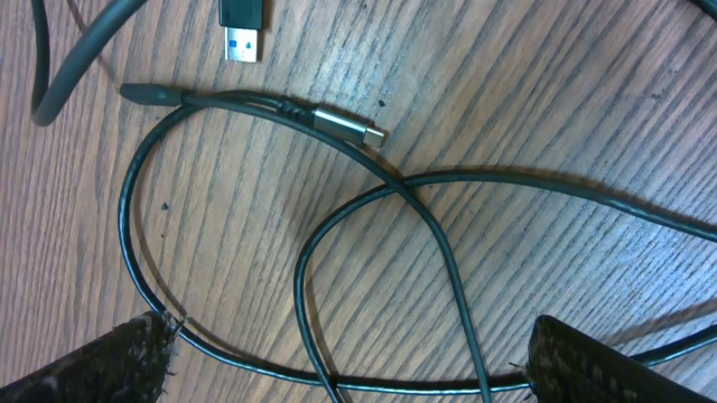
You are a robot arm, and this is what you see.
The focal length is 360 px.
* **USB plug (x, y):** (243, 28)
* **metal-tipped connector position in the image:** (353, 129)
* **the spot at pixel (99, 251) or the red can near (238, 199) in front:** can't see any red can
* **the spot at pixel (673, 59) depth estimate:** 12 cm
